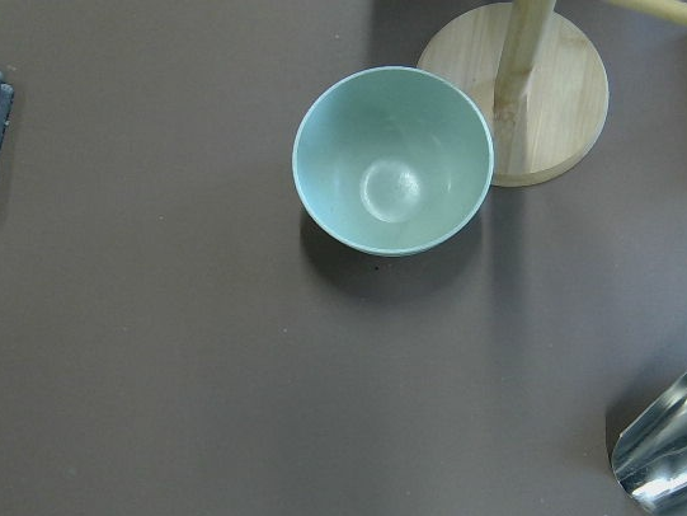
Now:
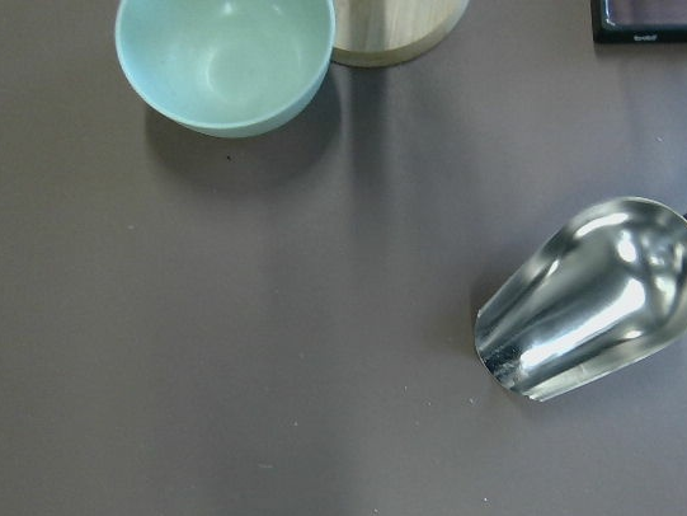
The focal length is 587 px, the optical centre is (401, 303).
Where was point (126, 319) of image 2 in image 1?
[277, 419]
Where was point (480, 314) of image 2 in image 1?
[620, 437]
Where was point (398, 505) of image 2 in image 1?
out of view
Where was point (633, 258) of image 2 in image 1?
out of view
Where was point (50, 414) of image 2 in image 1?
[203, 508]
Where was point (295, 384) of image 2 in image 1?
[434, 491]
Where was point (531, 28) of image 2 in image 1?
[663, 154]
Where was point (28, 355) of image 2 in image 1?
[185, 449]
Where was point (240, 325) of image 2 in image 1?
[384, 431]
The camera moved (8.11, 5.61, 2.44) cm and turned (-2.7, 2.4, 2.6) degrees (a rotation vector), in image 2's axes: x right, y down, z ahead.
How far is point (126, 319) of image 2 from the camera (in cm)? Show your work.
Same point in image 1: (277, 419)
Lens distortion: small
Without the rotation = (277, 419) rotated by (2.7, -2.4, -2.6) degrees = (257, 398)
Shift in x = 257 - 126 = 131 px
Pixels from centre = 257 - 401 = -144 px
Depth = (focal length * move right - pixels from centre * move ahead) / shift = (587 * 8.11 - (-144) * 2.44) / 131 = (4760.57 - (-351.36)) / 131 = 5111.93 / 131 = 39.0 cm
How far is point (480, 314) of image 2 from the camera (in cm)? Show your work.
Same point in image 1: (620, 437)
Lens distortion: small
Without the rotation = (620, 437) rotated by (2.7, -2.4, -2.6) degrees = (596, 397)
Shift in x = 596 - 480 = 116 px
Pixels from centre = 596 - 401 = 195 px
Depth = (focal length * move right - pixels from centre * move ahead) / shift = (587 * 8.11 - 195 * 2.44) / 116 = (4760.57 - 475.8) / 116 = 4284.77 / 116 = 36.9 cm
